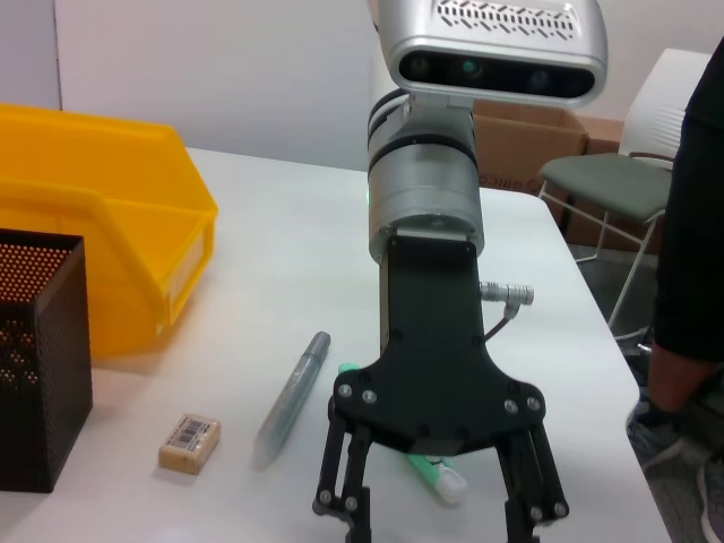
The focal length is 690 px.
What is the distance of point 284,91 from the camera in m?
0.897

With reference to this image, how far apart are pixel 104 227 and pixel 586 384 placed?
1.108 ft

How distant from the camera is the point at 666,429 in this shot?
1.747 metres

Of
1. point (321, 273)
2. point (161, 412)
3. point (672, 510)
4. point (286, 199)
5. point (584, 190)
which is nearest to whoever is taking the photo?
point (161, 412)

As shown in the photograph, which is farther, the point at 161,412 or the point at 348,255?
the point at 348,255

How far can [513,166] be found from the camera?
257.3 cm

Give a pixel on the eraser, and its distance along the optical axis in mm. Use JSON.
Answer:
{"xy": [190, 441], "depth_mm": 373}

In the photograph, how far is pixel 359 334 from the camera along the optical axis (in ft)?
1.679

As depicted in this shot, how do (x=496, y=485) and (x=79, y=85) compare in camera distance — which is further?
(x=79, y=85)

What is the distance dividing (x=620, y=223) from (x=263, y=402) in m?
2.427

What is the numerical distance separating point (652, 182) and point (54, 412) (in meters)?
2.046

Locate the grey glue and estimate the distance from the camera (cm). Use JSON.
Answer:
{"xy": [293, 394], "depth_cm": 42.1}

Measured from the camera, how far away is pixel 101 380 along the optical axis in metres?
0.430

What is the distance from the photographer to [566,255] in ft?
2.245

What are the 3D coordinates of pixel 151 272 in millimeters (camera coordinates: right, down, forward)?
(-121, -1, 411)

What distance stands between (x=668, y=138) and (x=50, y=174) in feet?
6.974

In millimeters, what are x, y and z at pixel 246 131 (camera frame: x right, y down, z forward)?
(-143, -189, 913)

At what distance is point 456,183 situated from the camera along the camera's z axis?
310 millimetres

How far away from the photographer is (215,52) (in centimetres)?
86.0
